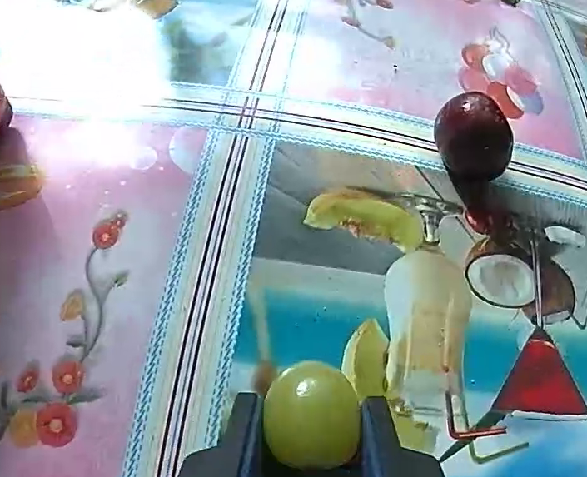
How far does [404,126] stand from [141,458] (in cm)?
14.0

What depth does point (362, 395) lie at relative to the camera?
130 mm

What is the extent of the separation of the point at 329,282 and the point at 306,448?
53 mm

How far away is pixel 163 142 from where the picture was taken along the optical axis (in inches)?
6.59

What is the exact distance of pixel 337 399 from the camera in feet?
0.363

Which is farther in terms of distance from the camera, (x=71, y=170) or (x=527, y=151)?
(x=527, y=151)

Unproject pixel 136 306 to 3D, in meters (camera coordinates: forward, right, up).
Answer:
(0.137, -0.044, -0.018)

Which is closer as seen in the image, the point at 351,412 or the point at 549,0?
the point at 351,412

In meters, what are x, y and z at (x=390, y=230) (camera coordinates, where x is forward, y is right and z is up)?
(0.158, 0.030, 0.003)

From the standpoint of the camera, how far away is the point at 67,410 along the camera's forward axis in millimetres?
120

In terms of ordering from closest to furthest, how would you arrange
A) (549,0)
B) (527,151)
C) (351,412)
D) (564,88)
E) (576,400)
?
(351,412) < (576,400) < (527,151) < (564,88) < (549,0)

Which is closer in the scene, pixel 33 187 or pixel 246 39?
pixel 33 187

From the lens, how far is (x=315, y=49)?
0.199 metres

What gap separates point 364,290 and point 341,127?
63 mm

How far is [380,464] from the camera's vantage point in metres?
0.090

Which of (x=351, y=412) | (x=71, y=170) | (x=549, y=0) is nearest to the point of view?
(x=351, y=412)

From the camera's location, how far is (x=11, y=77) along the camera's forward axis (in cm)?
18.0

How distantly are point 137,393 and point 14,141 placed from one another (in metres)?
0.104

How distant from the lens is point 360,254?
0.501ft

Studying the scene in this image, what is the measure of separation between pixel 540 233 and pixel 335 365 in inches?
3.49

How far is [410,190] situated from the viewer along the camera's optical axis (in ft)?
0.546

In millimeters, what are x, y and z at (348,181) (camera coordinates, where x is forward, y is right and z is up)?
(166, 18, 19)

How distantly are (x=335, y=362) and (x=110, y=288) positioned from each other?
6.6 cm
